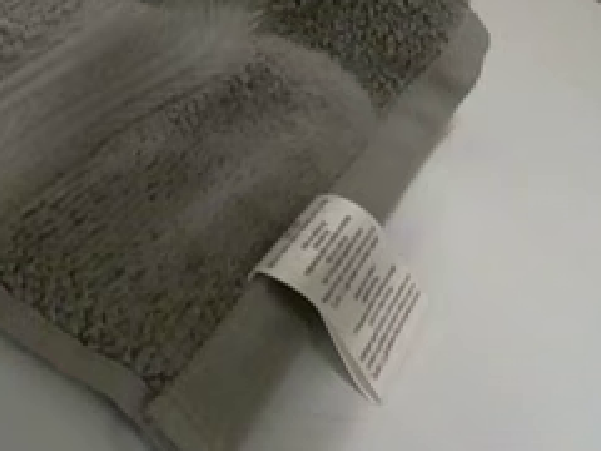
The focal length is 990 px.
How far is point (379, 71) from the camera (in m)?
0.32
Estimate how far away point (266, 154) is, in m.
0.27
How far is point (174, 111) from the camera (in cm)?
25.4
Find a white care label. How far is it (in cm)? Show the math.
Location: (349, 291)
Opposite edges: (296, 224), (405, 349)
Apparent span = √((405 − 296)² + (349 − 224)²) = 166 px
Physical span ≈ 4.0 cm
Distance = focal length × physical span / apparent span = 990 × 4.0 / 166 = 23.9 cm
